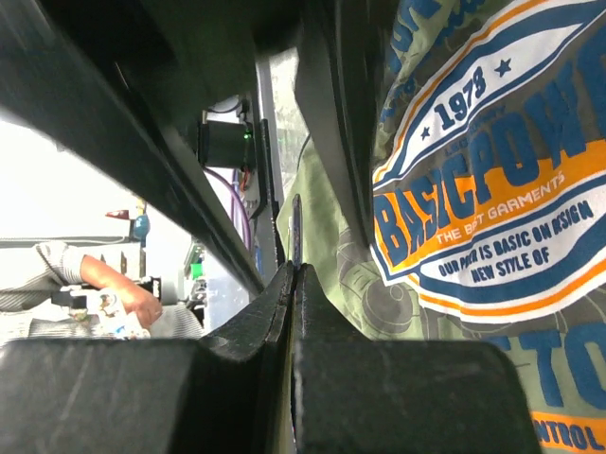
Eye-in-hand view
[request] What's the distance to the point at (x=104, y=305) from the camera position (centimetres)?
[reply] 101.5 centimetres
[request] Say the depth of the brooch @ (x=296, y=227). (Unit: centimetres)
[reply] 14.7 centimetres
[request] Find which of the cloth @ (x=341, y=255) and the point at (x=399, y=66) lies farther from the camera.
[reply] The cloth @ (x=341, y=255)
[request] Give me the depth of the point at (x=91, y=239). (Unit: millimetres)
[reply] 2259 millimetres
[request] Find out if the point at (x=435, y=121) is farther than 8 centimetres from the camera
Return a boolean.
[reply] True
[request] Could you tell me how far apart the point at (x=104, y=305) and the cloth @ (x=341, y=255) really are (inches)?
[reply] 39.0 inches
